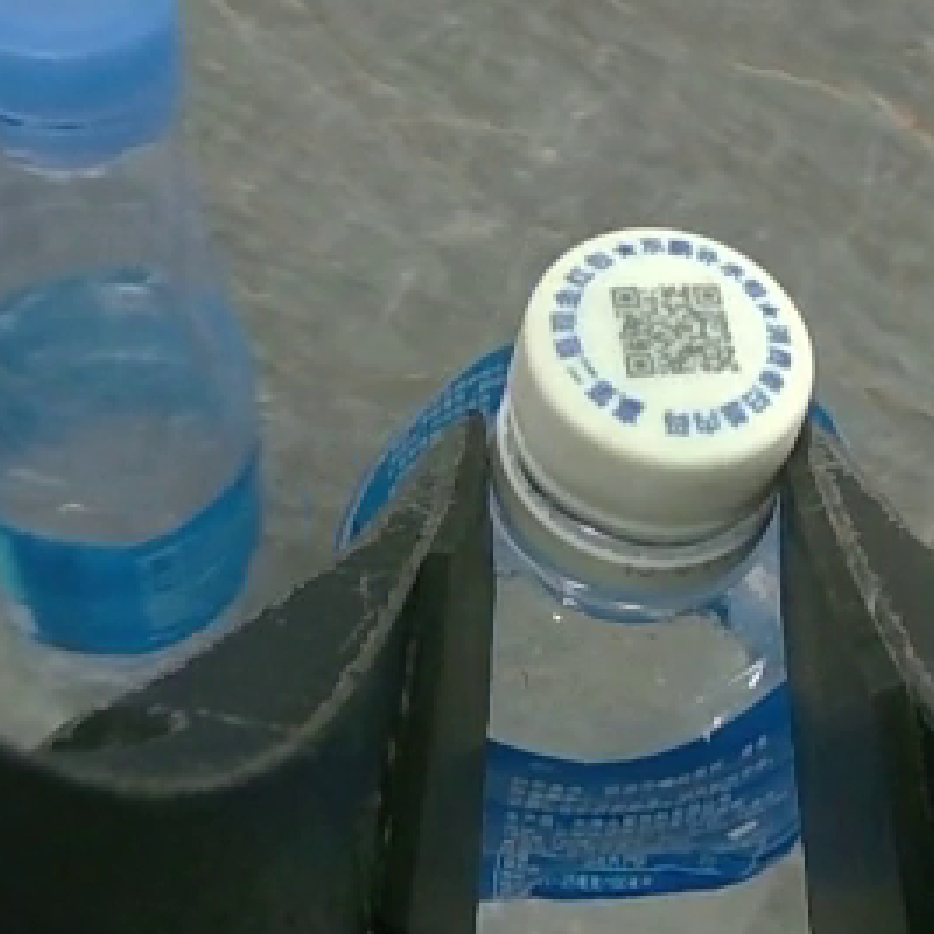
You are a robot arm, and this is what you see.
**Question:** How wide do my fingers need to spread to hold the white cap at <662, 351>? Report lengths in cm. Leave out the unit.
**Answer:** 2.8

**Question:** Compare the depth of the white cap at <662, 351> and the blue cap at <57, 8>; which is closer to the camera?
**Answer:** white cap

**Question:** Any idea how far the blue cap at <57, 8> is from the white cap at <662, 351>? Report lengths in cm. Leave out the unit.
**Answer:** 10.3

